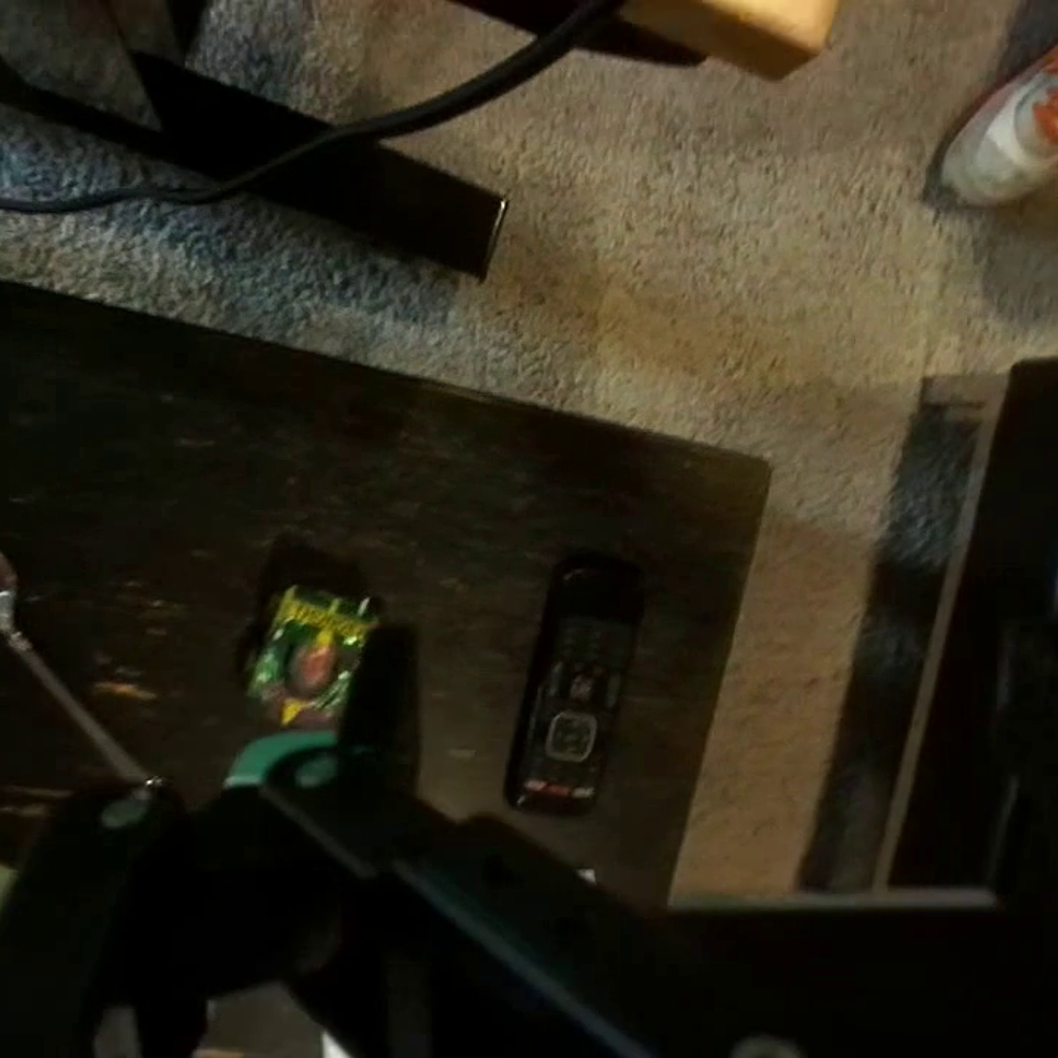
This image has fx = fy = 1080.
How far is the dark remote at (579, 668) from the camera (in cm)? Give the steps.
Actual span ~ 15.7 cm
Edges: (546, 811), (606, 558)
Span in the image = sqrt((606 - 546)**2 + (811 - 558)**2) = 260 px
Distance = focal length * actual span / span in the image = 1080 * 15.7 / 260 = 65.2 cm
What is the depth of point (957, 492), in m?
1.154
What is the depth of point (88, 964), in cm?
8.7
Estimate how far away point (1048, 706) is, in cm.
14.5
